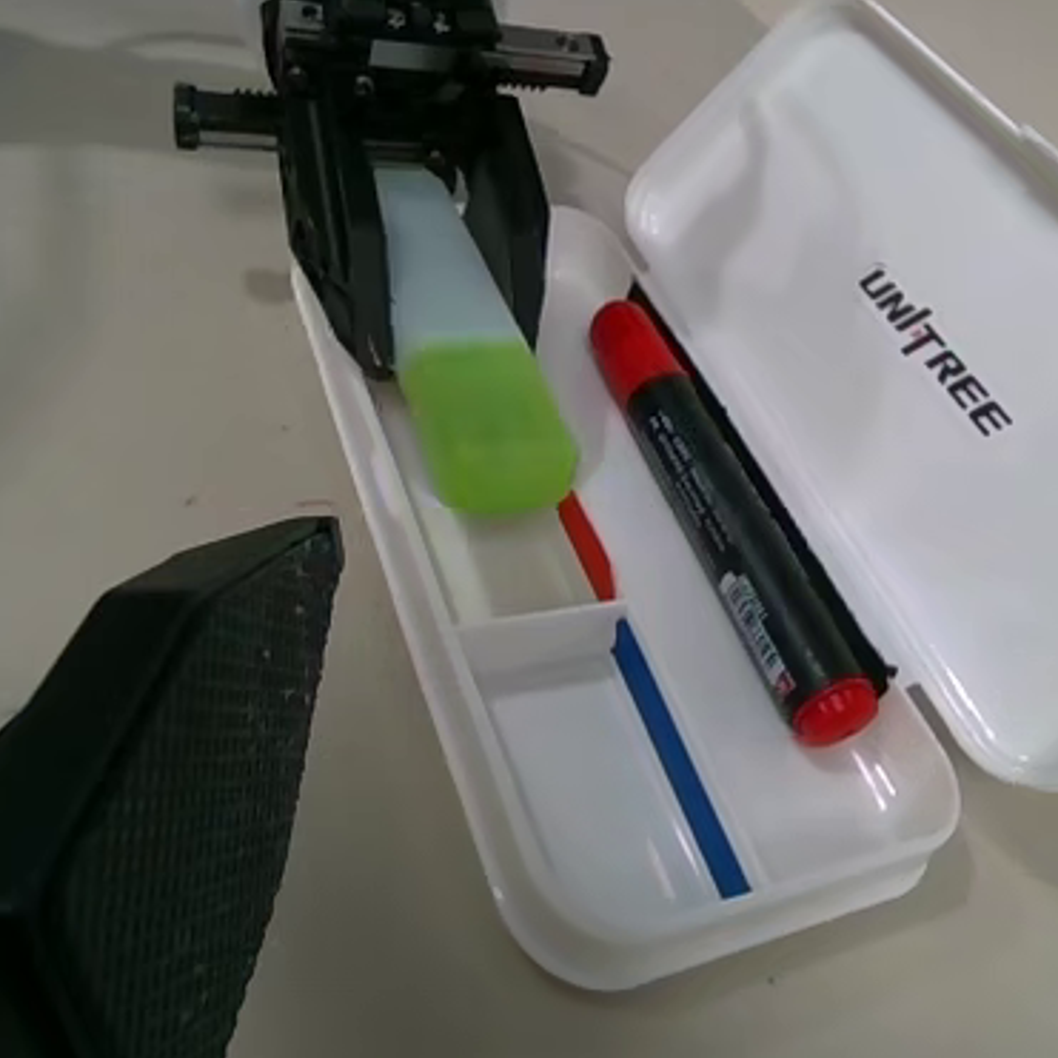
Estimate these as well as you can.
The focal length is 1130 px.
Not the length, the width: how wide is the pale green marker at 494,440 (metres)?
Roughly 0.028 m
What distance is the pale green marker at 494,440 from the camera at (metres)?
Roughly 0.229 m
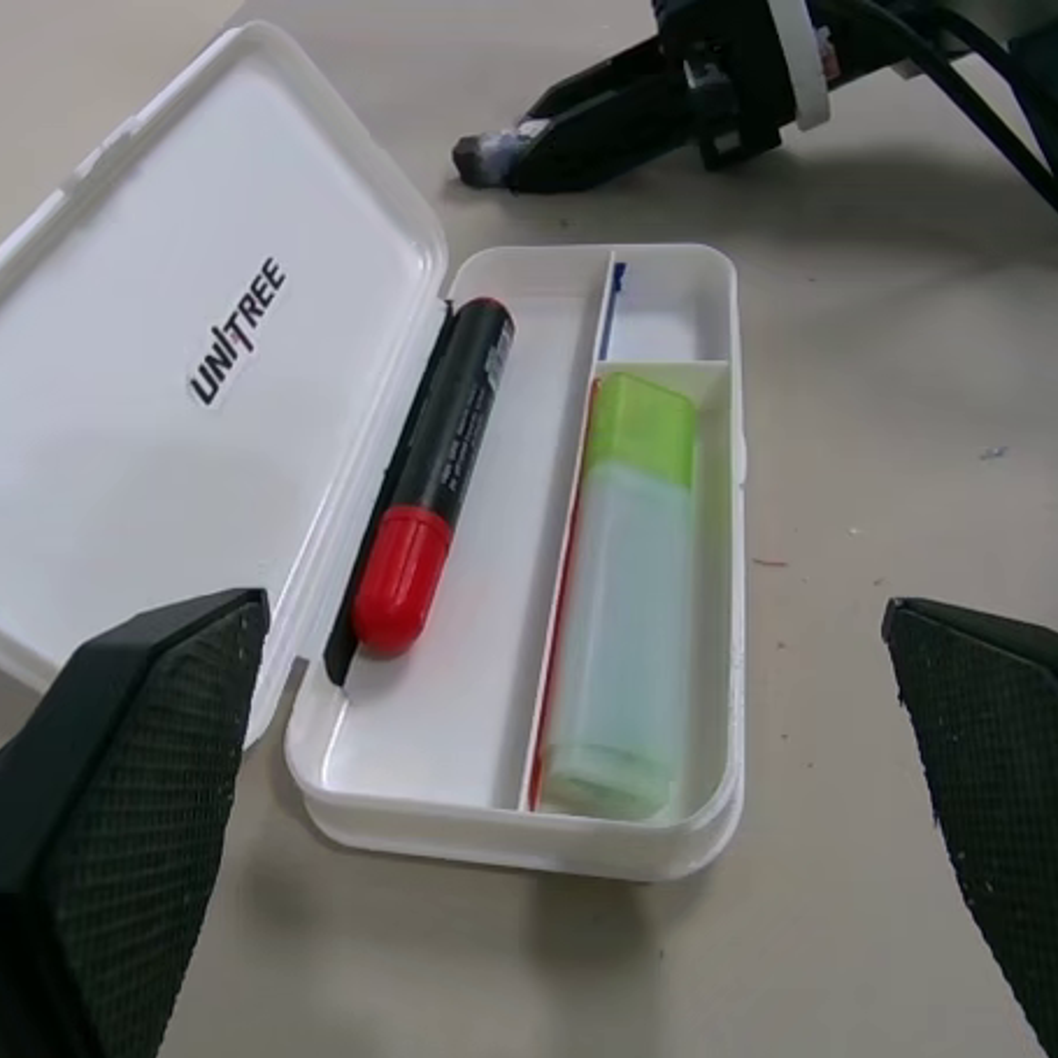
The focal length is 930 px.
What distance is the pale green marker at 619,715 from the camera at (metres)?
Roughly 0.170 m
